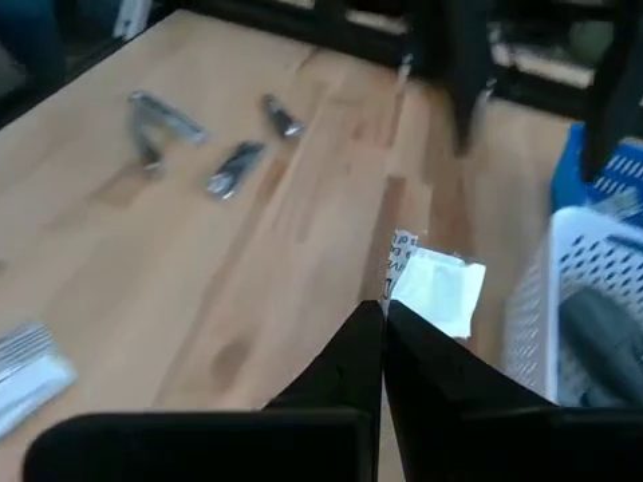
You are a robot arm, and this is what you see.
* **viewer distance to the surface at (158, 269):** 295 millimetres.
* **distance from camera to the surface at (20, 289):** 271 millimetres.
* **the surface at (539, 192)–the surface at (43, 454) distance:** 464 millimetres.
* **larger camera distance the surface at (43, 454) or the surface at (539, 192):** The surface at (539, 192).
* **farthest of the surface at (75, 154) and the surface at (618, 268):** The surface at (75, 154).
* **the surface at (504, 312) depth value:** 313 millimetres.
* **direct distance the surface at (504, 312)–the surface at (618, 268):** 80 millimetres.
